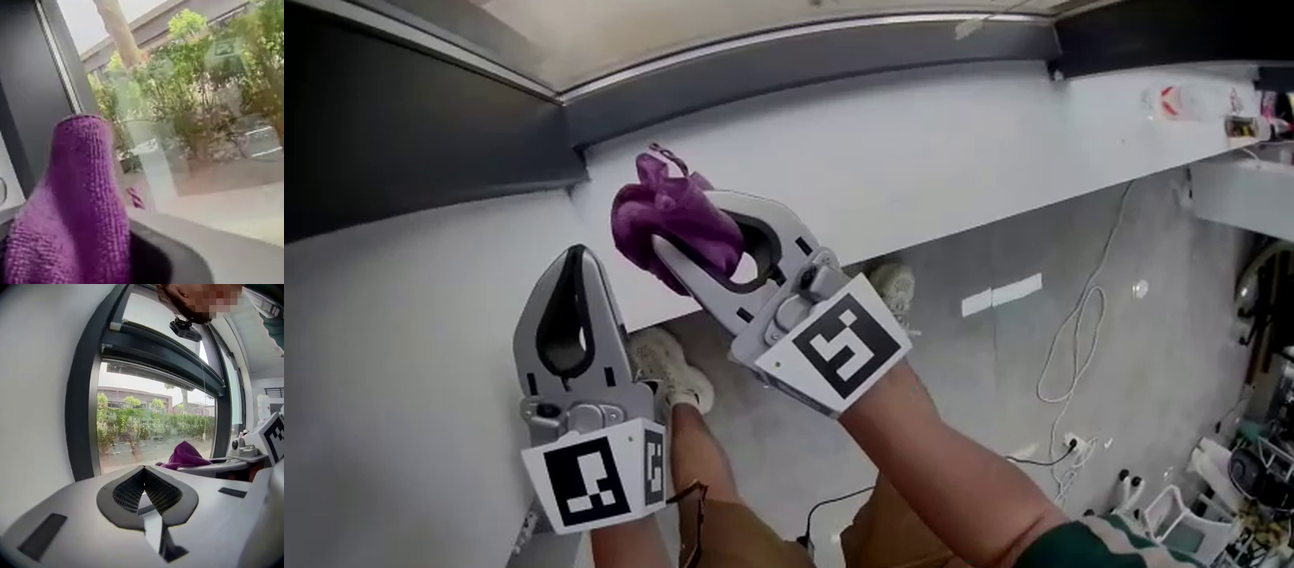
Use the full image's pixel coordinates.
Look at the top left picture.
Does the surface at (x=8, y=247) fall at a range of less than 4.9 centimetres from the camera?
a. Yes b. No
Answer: b
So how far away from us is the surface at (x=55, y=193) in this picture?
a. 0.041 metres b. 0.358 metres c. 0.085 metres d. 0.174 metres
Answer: c
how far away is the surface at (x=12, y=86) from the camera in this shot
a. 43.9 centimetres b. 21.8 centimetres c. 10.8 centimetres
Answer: b
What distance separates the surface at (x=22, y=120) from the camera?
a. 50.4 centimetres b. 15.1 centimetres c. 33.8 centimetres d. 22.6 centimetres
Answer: d
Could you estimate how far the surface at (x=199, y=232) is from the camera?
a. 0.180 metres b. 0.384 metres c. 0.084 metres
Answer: c
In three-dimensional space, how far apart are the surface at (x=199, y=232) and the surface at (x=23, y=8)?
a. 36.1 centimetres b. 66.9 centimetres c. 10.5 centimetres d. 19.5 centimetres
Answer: a
